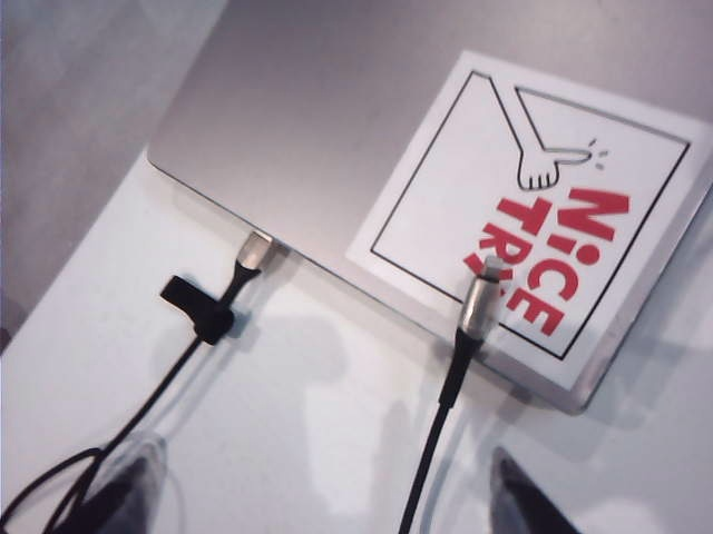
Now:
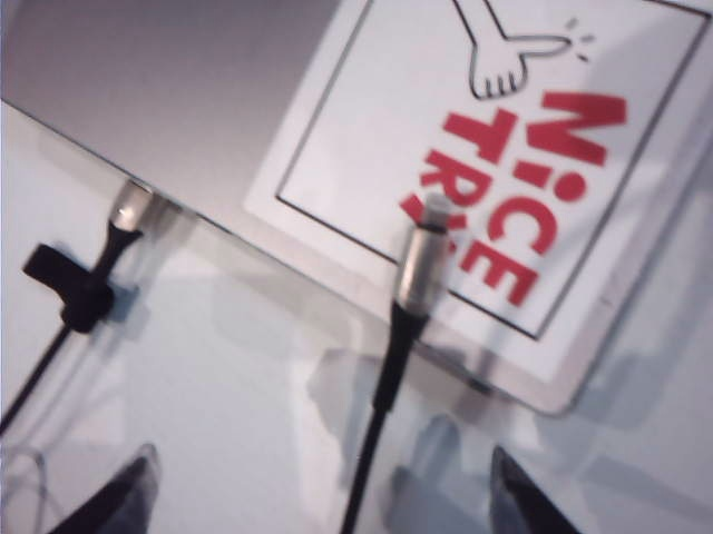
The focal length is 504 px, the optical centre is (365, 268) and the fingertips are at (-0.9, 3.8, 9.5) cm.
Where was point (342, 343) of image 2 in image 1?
[413, 360]
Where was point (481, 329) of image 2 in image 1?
[522, 351]
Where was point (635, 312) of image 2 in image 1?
[632, 343]
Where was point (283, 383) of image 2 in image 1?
[364, 389]
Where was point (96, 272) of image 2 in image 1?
[222, 299]
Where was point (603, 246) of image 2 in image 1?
[610, 296]
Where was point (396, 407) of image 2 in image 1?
[454, 409]
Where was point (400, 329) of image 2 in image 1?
[462, 349]
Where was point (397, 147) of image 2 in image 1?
[461, 220]
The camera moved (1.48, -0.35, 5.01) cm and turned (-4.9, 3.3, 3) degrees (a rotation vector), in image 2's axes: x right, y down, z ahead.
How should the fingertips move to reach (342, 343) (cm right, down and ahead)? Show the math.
In image 1: (413, 360)
Lens distortion: small
Corrected for the turn = (413, 360) rotated by (4.9, -3.3, -3) degrees = (387, 314)
Parallax in x = 387 - 342 = 45 px
Pixels from centre = 387 - 365 = 22 px
Depth = (focal length * move right - pixels from centre * move ahead) / parallax = (504 * 1.48 - 22 * 5.01) / 45 = (745.92 - 110.22) / 45 = 635.7 / 45 = 14.1 cm
Right of the camera = (x - centre x) * depth / focal length = (342 - 365) * 14.1 / 504 = -0.6 cm
Down from the camera = (y - centre y) * depth / focal length = (343 - 268) * 14.1 / 504 = 2.1 cm
From the fingertips = (right, down, depth) - fingertips = (-0.6, 2.1, 14.1) - (-0.9, 3.8, 9.5) = (0.3, -1.7, 4.6) cm
Is that point where the fingertips would close? no
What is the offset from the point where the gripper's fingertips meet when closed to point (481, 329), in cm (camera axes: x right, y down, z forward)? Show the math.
In image 1: (522, 351)
Lens distortion: small
Corrected for the turn = (522, 351) rotated by (4.9, -3.3, -3) degrees = (492, 299)
Parallax in y = 299 - 329 = -30 px
Pixels from centre = 299 - 268 = 31 px
Depth = (focal length * move down - pixels from centre * move ahead) / parallax = (504 * (-0.35) - 31 * 5.01) / (-30) = (-176.4 - 155.31) / (-30) = -331.71 / (-30) = 11.1 cm
Right of the camera = (x - centre x) * depth / focal length = (481 - 365) * 11.1 / 504 = 2.6 cm
Down from the camera = (y - centre y) * depth / focal length = (329 - 268) * 11.1 / 504 = 1.3 cm
From the fingertips = (right, down, depth) - fingertips = (2.6, 1.3, 11.1) - (-0.9, 3.8, 9.5) = (3.5, -2.5, 1.6) cm
Is that point where the fingertips would close? no
